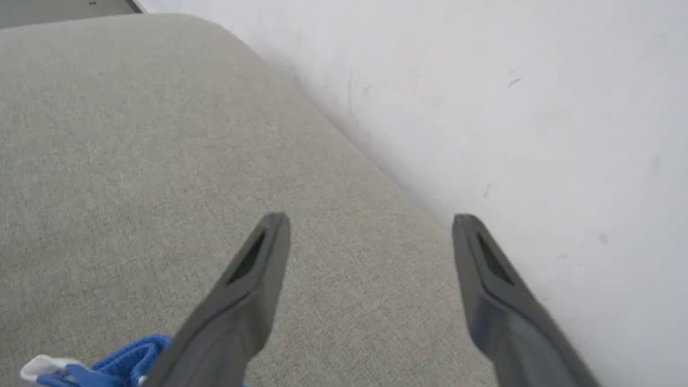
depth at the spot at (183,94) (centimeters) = 48.9
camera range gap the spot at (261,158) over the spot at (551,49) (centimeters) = 9.8
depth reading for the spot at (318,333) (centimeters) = 31.9
